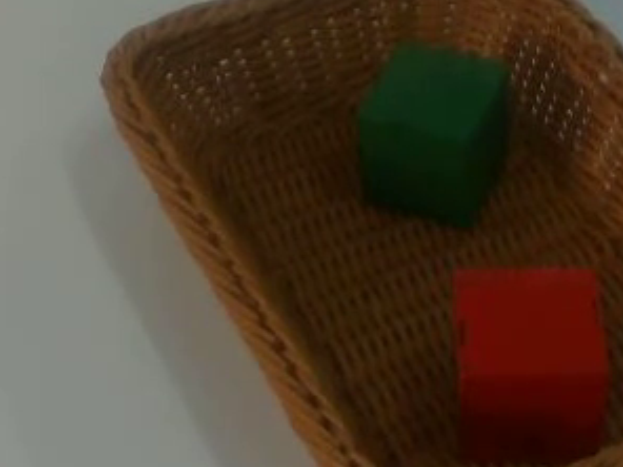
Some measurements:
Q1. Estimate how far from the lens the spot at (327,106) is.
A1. 59.6 centimeters

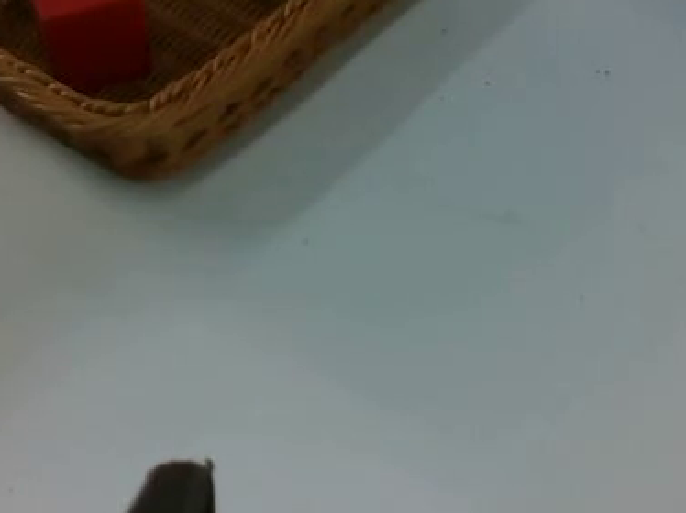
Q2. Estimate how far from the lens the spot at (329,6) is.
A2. 53.1 centimeters

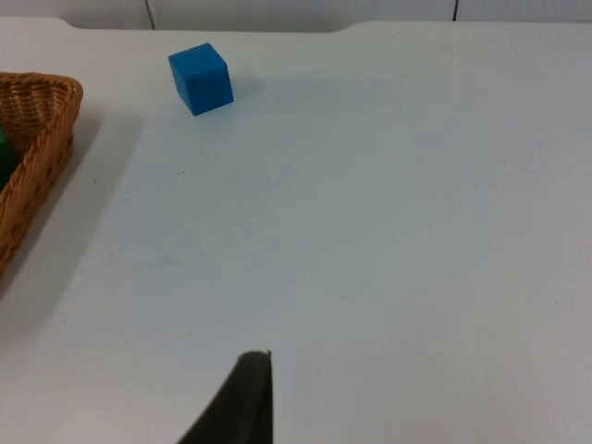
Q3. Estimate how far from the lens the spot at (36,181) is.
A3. 51.4 centimeters

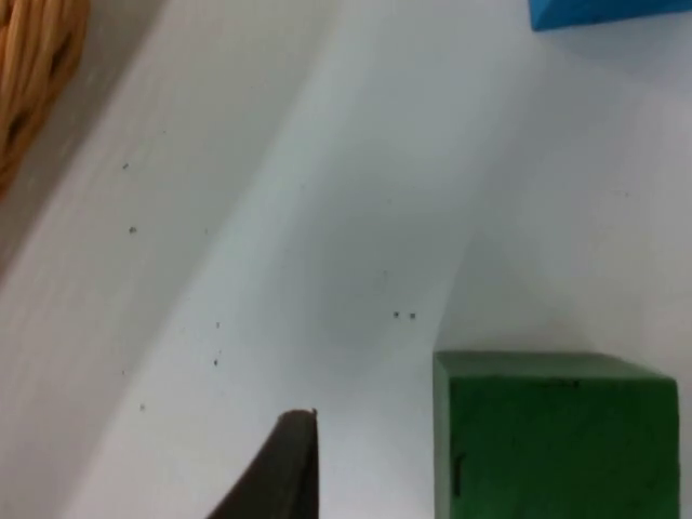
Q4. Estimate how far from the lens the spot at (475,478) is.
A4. 14.4 centimeters

